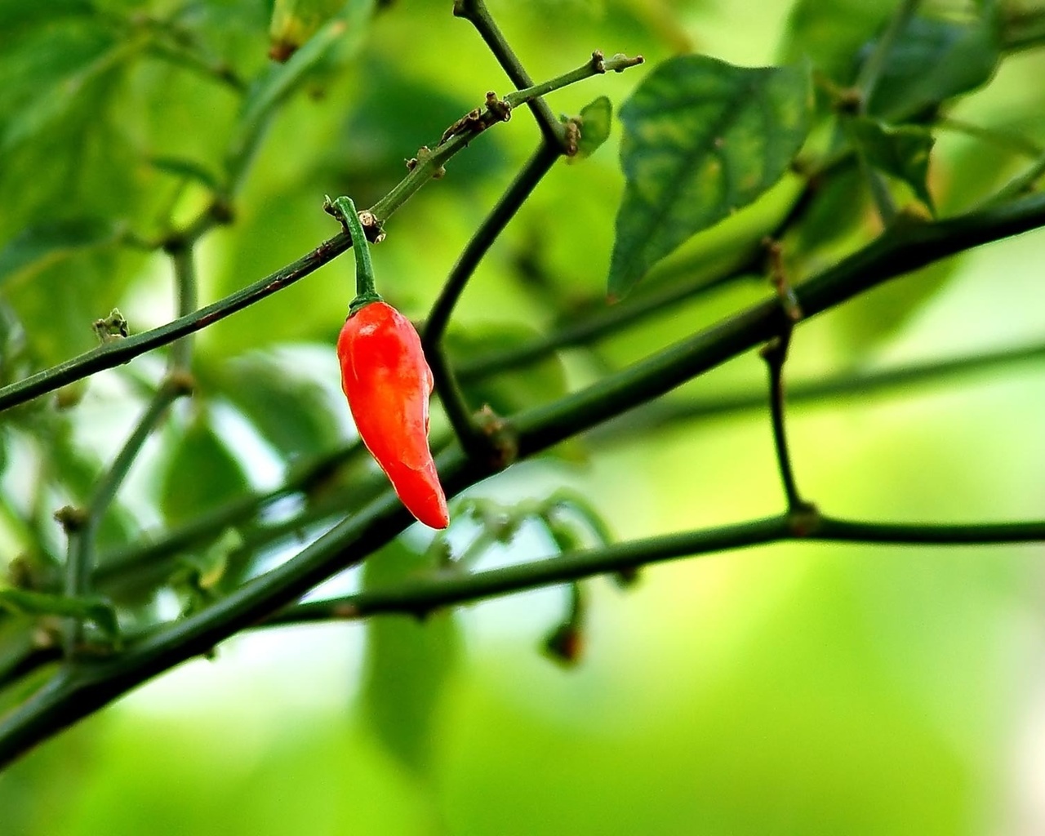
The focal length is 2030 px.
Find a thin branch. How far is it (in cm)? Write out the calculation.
Location: (131, 448)
Edge pixels: (65, 652), (190, 245)
Size in pixels = √((190 − 65)² + (652 − 245)²) = 426 px
Physical size ≈ 6.9 cm
Depth = focal length × physical size ÷ size in pixels = 2030 × 6.9 ÷ 426 = 32.9 cm
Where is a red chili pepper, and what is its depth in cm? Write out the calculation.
Location: (392, 405)
Edge pixels: (365, 304), (433, 528)
Size in pixels = √((433 − 365)² + (528 − 304)²) = 234 px
Physical size ≈ 3.0 cm
Depth = focal length × physical size ÷ size in pixels = 2030 × 3.0 ÷ 234 = 26.0 cm
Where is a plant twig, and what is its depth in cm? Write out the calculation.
Location: (457, 287)
Edge pixels: (454, 432), (541, 144)
Size in pixels = √((541 − 454)² + (432 − 144)²) = 301 px
Physical size ≈ 4.0 cm
Depth = focal length × physical size ÷ size in pixels = 2030 × 4.0 ÷ 301 = 27.0 cm
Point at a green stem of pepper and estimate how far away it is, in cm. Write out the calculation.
Location: (361, 255)
Edge pixels: (347, 197), (368, 304)
Size in pixels = √((368 − 347)² + (304 − 197)²) = 109 px
Physical size ≈ 1.4 cm
Depth = focal length × physical size ÷ size in pixels = 2030 × 1.4 ÷ 109 = 26.1 cm
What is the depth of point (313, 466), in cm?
40.1
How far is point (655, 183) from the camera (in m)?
0.295
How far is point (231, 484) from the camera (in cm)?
40.9
